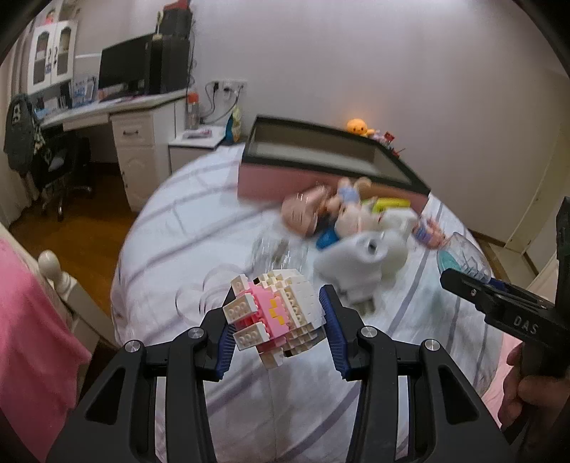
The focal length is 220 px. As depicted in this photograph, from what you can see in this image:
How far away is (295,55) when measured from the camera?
103.0 centimetres

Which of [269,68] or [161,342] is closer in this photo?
[161,342]

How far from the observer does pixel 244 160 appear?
242 millimetres

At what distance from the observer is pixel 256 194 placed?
270mm

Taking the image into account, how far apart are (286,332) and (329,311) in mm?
22

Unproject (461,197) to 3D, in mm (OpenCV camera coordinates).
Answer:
(1714, -342, 1529)

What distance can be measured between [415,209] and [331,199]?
0.168m

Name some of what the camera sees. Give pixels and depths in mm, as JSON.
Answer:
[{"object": "brick toy", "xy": [276, 313], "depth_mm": 87}]

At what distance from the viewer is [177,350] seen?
6.3 centimetres

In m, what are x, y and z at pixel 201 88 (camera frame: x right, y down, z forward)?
(-0.529, -0.978, 1.176)

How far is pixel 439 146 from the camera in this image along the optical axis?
1286mm

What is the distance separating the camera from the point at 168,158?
1.133 metres

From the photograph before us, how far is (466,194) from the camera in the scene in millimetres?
1499

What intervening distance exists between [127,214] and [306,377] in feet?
4.934

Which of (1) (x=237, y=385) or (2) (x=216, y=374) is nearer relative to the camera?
(2) (x=216, y=374)

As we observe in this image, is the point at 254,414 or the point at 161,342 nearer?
the point at 254,414

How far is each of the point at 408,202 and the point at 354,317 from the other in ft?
0.806

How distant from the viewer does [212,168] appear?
1.038 ft
